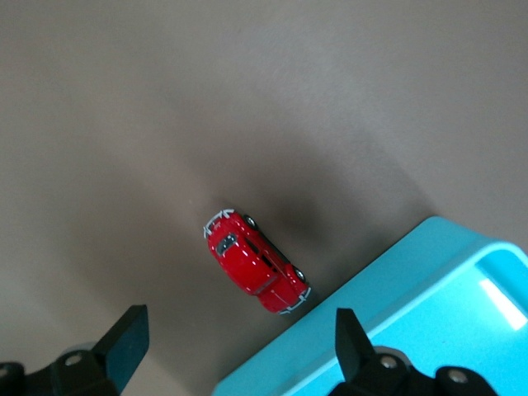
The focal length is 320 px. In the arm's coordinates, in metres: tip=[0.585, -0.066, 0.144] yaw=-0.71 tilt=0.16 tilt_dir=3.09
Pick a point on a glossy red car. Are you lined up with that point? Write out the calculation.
Glossy red car: at (246, 255)
Where the gripper would land: (271, 229)
Error right in the image ~ -0.018 m
Error up in the image ~ -0.011 m
Image right, in the arm's axes = (cos(yaw), sin(yaw)) = (cos(-0.71), sin(-0.71)) = (0.758, -0.652)
Image up, in the arm's axes = (-sin(yaw), cos(yaw)) = (0.652, 0.758)
Move = error right * image right + error up * image up = -0.018 * (0.758, -0.652) + (-0.011) * (0.652, 0.758) = (-0.021, 0.003) m
Target = tip + move = (0.585, -0.066) + (-0.021, 0.003) = (0.564, -0.063) m
Distance to move = sqrt((-0.021)**2 + 0.003**2) = 0.021 m
Lined up (within 0.02 m)? 0.021 >= 0.02, so no
